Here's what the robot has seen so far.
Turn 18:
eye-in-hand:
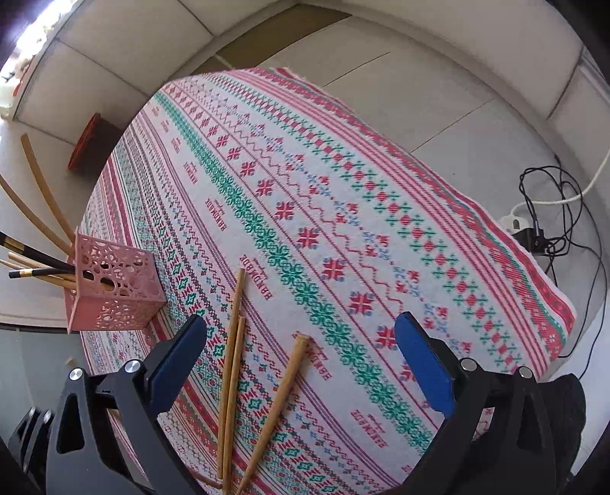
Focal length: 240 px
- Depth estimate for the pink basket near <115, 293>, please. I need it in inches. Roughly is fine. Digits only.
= 6
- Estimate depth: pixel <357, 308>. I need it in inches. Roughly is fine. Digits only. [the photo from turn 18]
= 6
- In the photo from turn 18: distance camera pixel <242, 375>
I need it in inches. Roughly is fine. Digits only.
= 7
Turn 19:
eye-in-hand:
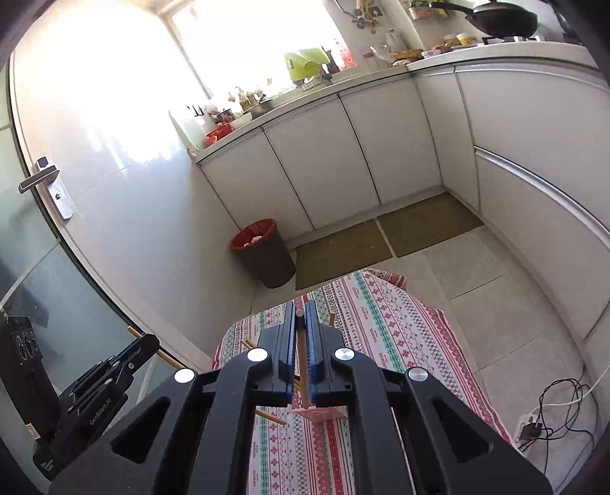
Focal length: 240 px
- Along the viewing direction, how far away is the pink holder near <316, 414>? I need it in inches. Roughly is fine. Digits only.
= 14
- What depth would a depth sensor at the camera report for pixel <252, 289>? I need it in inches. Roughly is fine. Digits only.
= 50
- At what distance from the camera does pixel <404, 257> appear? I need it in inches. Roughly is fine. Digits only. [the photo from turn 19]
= 39
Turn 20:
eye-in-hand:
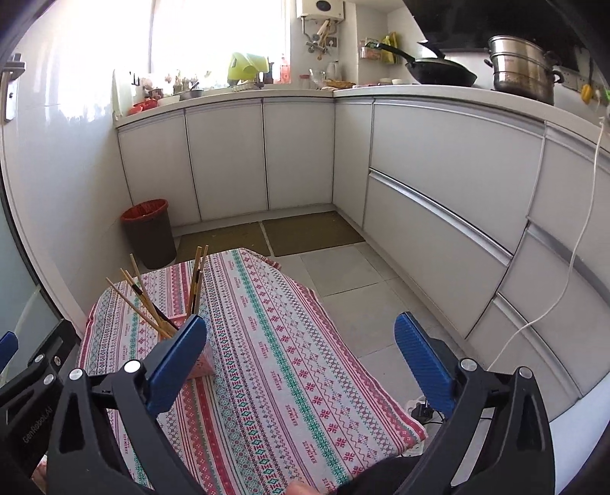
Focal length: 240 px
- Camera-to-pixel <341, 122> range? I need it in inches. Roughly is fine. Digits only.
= 44
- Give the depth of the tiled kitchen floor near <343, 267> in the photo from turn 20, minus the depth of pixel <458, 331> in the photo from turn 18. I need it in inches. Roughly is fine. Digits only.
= 37
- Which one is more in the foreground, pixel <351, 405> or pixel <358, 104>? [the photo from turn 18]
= pixel <351, 405>
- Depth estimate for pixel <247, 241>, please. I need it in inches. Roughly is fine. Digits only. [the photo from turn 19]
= 50
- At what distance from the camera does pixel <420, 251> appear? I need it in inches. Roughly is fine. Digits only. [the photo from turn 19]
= 38
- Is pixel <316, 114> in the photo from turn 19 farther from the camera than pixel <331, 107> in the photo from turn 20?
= no
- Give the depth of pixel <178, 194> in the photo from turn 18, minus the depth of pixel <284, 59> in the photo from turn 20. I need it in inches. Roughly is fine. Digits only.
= -43
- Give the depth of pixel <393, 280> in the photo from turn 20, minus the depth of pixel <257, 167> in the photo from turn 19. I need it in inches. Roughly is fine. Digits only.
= -7
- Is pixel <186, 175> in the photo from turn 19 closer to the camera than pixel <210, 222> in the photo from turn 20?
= yes
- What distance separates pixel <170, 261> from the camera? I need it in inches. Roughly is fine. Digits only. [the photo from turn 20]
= 43
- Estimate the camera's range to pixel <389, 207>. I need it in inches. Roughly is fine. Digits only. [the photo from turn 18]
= 6
